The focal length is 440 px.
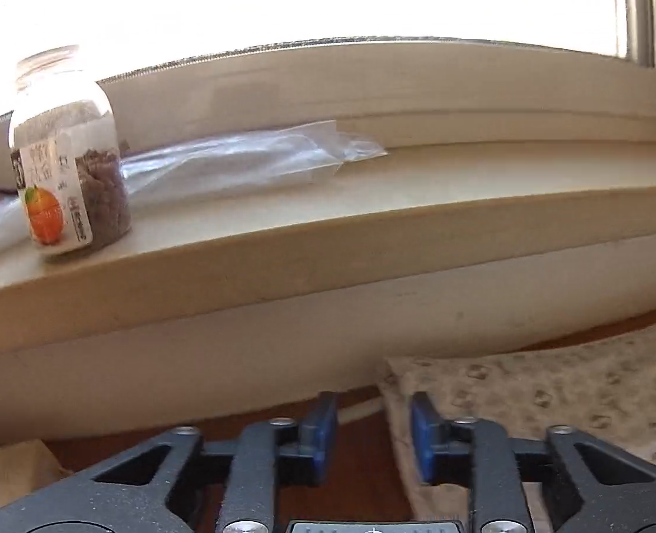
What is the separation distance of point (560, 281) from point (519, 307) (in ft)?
0.111

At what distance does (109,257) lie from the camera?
17.0 cm

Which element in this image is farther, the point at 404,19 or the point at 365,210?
the point at 404,19

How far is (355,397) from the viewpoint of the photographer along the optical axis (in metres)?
0.240

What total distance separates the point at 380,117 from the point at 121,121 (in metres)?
0.183

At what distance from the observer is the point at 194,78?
0.267 metres

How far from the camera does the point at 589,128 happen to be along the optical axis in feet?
1.024

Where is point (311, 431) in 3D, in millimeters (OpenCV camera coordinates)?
(-4, 39, 97)

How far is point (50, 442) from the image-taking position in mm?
225

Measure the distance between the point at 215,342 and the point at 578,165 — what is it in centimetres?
23.7

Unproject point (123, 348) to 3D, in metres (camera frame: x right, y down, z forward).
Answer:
(-0.115, 0.044, 0.220)

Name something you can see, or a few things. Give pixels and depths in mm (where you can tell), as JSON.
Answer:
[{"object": "orange label", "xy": [65, 169], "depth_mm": 173}, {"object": "clear plastic bag", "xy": [246, 158]}, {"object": "deep windowsill", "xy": [423, 199], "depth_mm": 186}]

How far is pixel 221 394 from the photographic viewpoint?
9.46 inches

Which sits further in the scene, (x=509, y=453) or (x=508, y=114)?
(x=508, y=114)

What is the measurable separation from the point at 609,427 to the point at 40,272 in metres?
0.284

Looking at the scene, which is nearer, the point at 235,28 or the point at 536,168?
the point at 536,168

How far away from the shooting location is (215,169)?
22.0 cm

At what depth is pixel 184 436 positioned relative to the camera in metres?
0.089
